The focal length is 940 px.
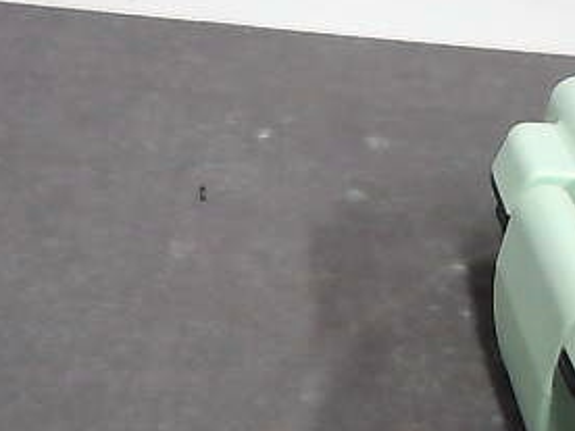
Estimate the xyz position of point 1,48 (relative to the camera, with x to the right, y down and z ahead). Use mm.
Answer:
(-178, -103, 621)

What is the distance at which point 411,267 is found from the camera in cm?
41.5

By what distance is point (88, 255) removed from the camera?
40.4cm

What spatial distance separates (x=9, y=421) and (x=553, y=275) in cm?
17.9

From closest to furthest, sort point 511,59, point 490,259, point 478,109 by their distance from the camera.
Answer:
point 490,259 → point 478,109 → point 511,59

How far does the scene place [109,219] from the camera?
1.421 feet

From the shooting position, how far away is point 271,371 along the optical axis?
0.34 metres

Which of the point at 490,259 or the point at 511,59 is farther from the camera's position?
the point at 511,59

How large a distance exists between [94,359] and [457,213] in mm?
205

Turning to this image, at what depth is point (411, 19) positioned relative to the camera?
0.71 m

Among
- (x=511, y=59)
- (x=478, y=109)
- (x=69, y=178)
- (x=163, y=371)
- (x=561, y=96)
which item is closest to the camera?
(x=163, y=371)

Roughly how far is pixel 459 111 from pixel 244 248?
0.737ft

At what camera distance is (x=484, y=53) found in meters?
0.70

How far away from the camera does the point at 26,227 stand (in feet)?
1.38

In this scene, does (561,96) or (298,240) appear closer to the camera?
(561,96)

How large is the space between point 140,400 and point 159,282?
77mm

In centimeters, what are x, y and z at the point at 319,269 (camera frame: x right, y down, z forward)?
(1.4, 2.3, 40.8)

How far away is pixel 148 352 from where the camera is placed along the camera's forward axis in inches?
13.56

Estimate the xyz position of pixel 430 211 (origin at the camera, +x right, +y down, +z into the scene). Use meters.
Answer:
(0.070, -0.002, 0.465)

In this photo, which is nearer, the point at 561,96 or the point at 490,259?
the point at 561,96

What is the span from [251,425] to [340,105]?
30.8 cm

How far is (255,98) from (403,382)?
280 millimetres

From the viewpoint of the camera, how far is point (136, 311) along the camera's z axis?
369mm
